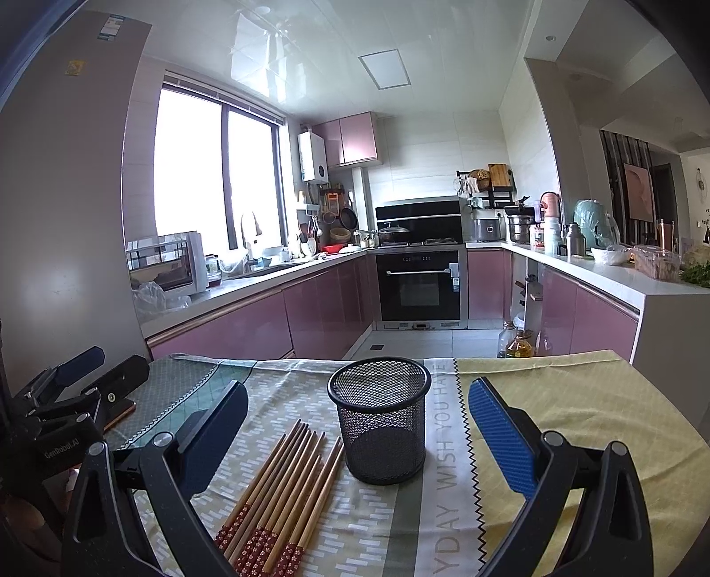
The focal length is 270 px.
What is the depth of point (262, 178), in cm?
213.8
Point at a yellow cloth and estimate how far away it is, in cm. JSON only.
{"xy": [560, 397], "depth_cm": 27.2}
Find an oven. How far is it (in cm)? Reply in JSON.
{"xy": [422, 287], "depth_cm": 244.0}
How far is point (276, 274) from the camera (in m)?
1.262
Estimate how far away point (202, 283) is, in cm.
96.4
